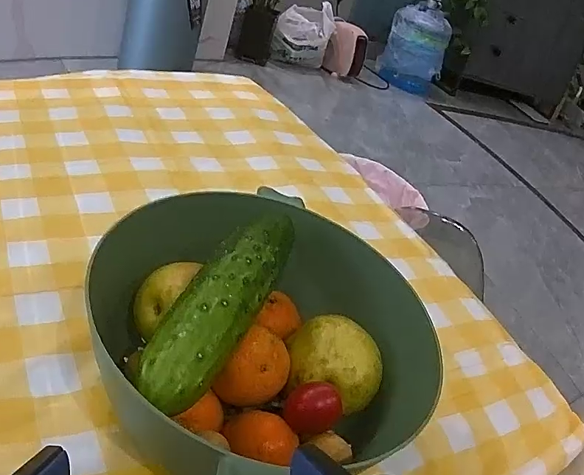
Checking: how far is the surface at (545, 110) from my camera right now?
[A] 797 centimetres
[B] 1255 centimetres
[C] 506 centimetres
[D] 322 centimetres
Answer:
[D]
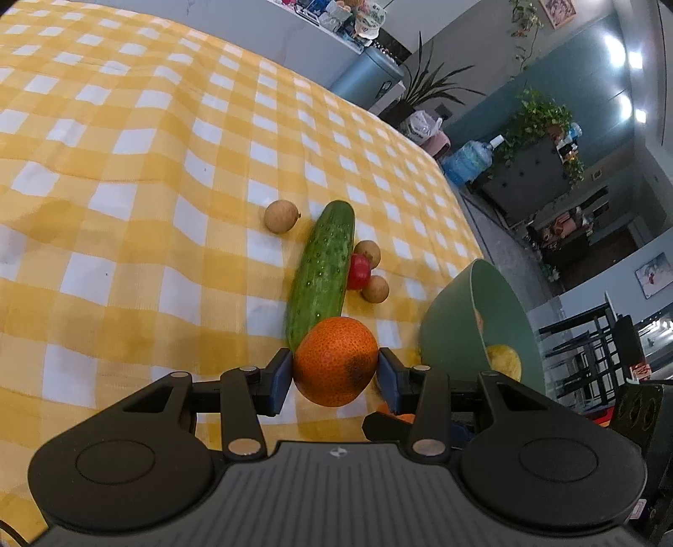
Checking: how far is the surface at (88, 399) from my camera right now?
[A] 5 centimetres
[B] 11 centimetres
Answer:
[B]
